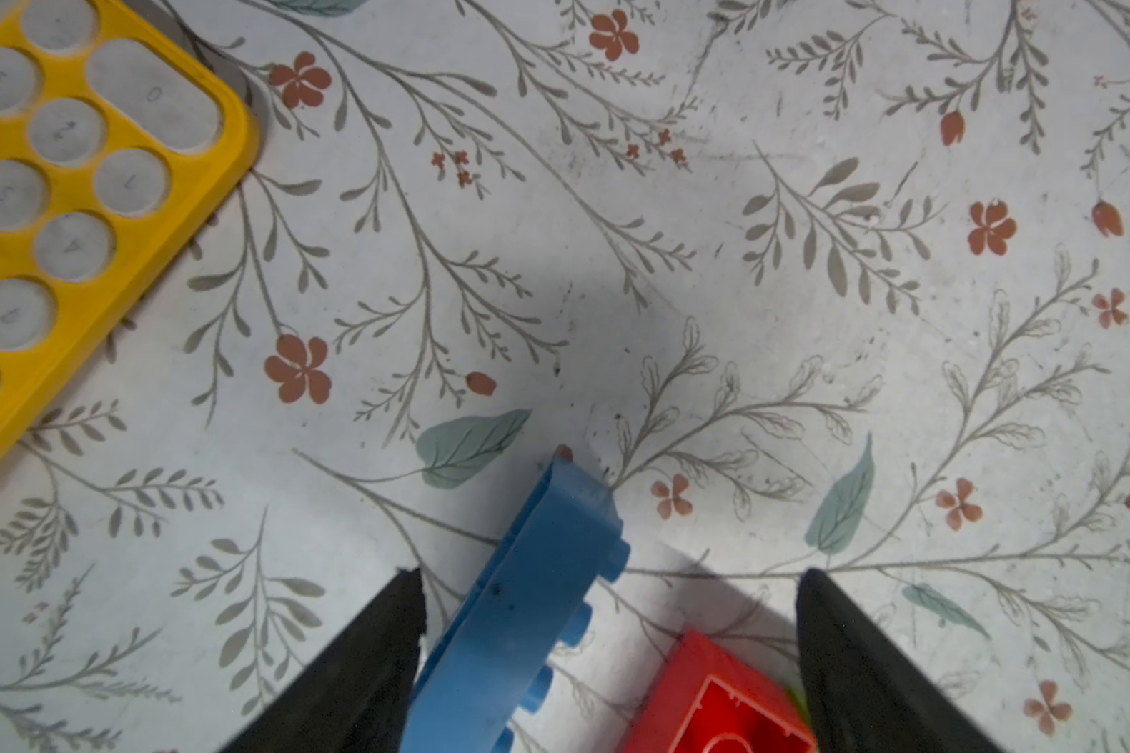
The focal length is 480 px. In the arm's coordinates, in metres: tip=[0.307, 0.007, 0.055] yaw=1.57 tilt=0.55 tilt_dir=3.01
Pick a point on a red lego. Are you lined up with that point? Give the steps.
Red lego: pixel (714, 709)
Going straight down, the gripper lands at: (601, 570)
Error right in the image ≈ 0.029 m
Error up in the image ≈ -0.038 m
Image right, in the arm's axes = (cos(yaw), sin(yaw)) = (cos(1.57), sin(1.57)) = (0.001, 1.000)
Image up, in the arm's axes = (-sin(yaw), cos(yaw)) = (-1.000, 0.001)
Move = error right × image right + error up × image up = 0.029 × (0.001, 1.000) + (-0.038) × (-1.000, 0.001) = (0.038, 0.029) m
New position = tip + move = (0.307, 0.007) + (0.038, 0.029) = (0.345, 0.036) m
Distance to move = √(0.038² + 0.029²) = 0.048 m
Lined up (within 0.02 m)? 0.048 ≥ 0.02, so no
